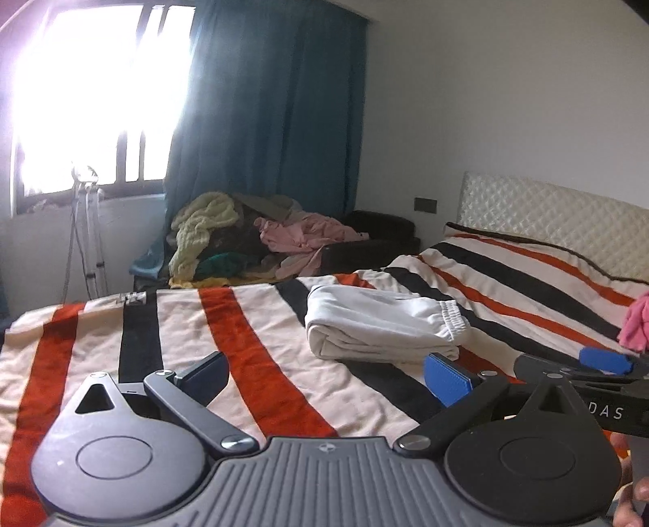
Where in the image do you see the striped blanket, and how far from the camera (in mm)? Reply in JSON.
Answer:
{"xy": [260, 345], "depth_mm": 624}

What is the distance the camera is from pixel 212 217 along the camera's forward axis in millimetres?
1570

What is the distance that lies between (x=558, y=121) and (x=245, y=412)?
5.797ft

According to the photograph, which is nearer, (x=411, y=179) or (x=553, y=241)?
(x=553, y=241)

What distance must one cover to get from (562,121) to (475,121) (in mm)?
548

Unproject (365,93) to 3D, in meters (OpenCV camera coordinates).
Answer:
(0.288, -1.545, 2.118)

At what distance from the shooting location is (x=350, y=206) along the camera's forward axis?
94.76 inches

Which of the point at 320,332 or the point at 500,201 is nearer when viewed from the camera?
the point at 320,332

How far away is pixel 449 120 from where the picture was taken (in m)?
1.60

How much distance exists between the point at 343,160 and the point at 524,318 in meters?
1.85

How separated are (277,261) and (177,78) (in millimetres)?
1473

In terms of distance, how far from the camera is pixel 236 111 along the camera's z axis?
1.68 metres

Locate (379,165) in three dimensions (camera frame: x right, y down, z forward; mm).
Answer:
(374, -889, 2143)

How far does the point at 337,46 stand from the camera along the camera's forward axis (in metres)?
1.87

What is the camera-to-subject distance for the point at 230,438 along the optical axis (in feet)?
0.21

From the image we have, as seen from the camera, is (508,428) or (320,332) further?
(320,332)

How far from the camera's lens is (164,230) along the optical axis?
1600 mm

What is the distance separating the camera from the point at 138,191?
5.330 feet
